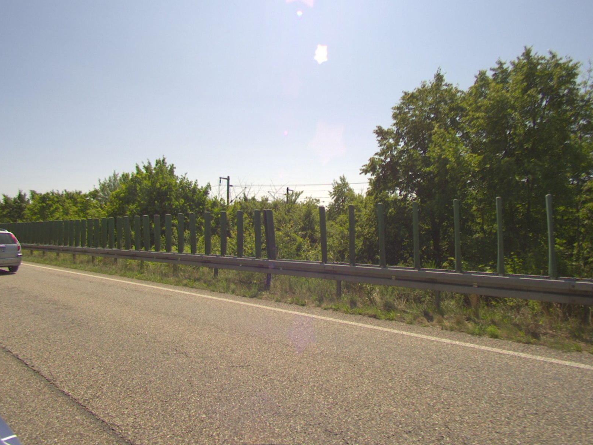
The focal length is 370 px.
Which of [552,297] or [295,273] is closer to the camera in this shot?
[552,297]

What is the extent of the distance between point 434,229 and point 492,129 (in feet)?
12.7

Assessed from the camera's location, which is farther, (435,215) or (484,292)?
(435,215)

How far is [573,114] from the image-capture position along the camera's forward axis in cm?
1009

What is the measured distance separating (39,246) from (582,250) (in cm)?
1636

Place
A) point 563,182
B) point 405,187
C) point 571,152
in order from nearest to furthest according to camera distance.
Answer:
point 563,182 < point 571,152 < point 405,187

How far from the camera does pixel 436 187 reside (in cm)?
1258

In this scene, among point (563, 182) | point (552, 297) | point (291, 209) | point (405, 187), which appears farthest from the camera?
point (291, 209)

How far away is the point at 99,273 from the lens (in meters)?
12.1

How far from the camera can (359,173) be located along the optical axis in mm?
13619

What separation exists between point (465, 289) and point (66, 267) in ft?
47.2

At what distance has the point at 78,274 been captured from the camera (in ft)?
38.8

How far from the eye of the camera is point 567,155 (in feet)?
31.4

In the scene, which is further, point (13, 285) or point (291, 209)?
point (291, 209)

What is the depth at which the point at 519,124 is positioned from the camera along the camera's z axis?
10.9 meters

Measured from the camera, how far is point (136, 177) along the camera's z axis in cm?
2317

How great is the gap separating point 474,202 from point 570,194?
2559mm

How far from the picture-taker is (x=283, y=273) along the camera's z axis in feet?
27.3

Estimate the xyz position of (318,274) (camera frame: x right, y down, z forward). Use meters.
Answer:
(0.44, 1.05, 7.75)

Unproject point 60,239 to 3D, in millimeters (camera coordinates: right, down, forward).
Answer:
(-11540, 806, 17406)

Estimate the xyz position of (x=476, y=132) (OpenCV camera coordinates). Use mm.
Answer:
(6065, -2962, 12921)

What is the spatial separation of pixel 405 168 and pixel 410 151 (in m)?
1.39

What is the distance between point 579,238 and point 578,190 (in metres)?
2.76
